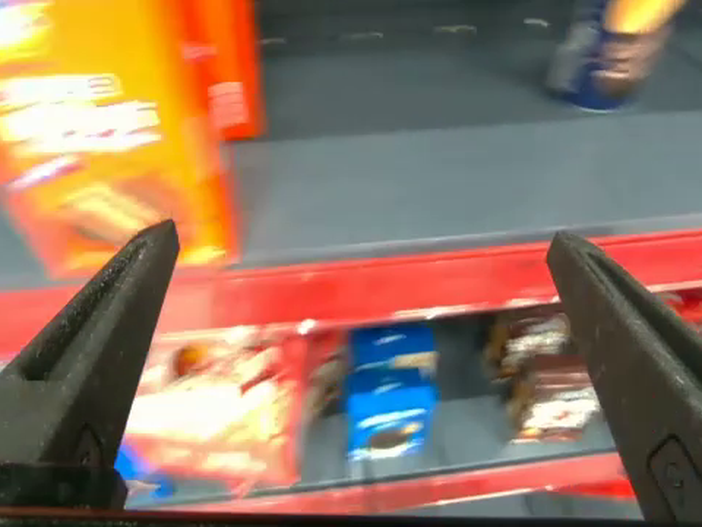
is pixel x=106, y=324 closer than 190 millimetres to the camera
Yes

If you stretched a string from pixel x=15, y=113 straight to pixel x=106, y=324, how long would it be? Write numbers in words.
One hundred fifty-six millimetres

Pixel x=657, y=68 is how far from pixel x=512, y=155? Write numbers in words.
Two hundred twenty-one millimetres

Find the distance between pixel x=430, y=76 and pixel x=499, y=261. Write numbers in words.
Two hundred twenty-seven millimetres

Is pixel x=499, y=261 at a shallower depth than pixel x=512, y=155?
Yes

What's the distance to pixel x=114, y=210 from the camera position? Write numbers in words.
Two hundred twenty-nine millimetres

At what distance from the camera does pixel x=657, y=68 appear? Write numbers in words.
Four hundred fifty-nine millimetres

